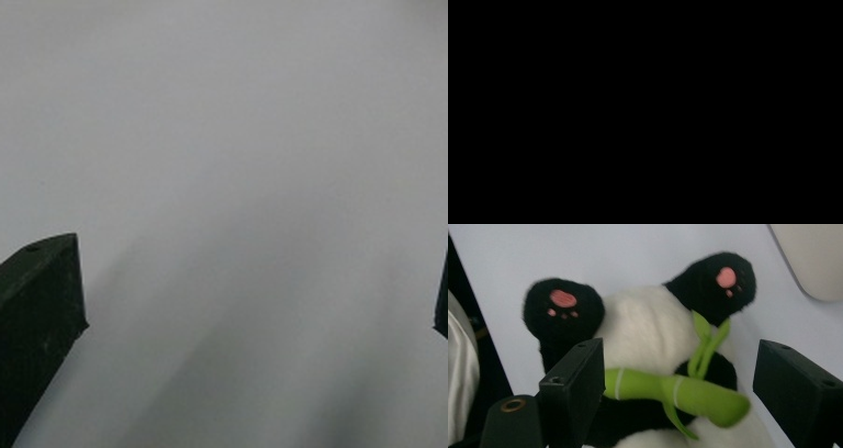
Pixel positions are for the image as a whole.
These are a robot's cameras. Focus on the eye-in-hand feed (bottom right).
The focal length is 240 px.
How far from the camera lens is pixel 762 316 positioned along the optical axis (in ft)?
0.855

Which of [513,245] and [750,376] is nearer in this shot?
[750,376]

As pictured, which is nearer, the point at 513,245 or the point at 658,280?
the point at 658,280

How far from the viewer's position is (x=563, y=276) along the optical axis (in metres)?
0.290

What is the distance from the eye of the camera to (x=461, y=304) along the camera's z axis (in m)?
0.382

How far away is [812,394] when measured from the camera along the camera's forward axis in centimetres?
6.5

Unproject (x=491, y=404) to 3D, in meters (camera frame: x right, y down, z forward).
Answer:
(-0.227, 0.101, 0.360)

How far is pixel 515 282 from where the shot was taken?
0.963 ft

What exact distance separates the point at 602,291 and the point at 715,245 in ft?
0.479

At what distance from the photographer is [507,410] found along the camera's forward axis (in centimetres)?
6.2

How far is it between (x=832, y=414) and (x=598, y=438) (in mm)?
179

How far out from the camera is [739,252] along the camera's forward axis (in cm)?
28.1

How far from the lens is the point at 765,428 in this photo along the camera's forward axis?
0.230m

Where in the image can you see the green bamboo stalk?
(676,394)

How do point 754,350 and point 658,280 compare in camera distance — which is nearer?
point 754,350

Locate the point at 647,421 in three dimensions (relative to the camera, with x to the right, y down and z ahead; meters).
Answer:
(0.002, 0.073, 0.206)

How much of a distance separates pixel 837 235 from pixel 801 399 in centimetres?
24.8

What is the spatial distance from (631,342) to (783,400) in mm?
146
